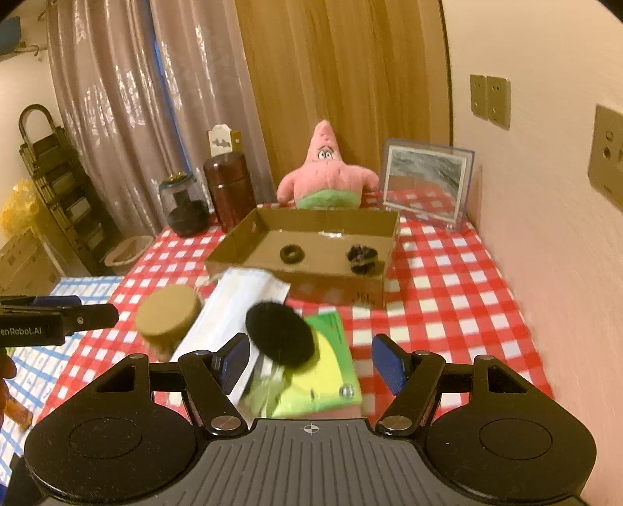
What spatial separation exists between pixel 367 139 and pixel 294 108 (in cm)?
20.4

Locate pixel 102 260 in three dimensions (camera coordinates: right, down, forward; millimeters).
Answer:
(-1676, -75, 1897)

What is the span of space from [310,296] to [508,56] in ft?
1.715

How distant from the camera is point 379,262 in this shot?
532 millimetres

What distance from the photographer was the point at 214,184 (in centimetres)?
65.6

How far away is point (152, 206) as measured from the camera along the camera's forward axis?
1.883 m

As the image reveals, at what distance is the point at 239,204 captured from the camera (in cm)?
69.0

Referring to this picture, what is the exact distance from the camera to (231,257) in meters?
0.593

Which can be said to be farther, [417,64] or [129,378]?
[417,64]

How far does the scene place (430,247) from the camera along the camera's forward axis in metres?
0.546

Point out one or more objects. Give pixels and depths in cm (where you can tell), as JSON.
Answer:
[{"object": "tan-lidded jar", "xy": [168, 314], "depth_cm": 31.9}, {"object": "dark scrunchie", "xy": [363, 257], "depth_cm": 49.5}, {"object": "green sponge pack", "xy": [327, 373], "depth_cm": 27.7}, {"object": "pink star plush", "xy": [327, 171], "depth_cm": 62.0}, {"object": "black ring-shaped hair tie", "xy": [292, 253]}, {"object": "open cardboard box", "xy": [334, 288], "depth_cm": 44.6}]

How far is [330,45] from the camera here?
1.786 ft

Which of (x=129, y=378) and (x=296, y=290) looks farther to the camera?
(x=296, y=290)

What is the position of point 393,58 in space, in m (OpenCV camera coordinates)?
(0.197, -0.508, 0.547)

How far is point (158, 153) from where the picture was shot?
5.201 feet

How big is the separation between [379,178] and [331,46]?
353mm

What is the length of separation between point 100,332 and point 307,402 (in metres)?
0.508

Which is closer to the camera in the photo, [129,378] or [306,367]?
[129,378]
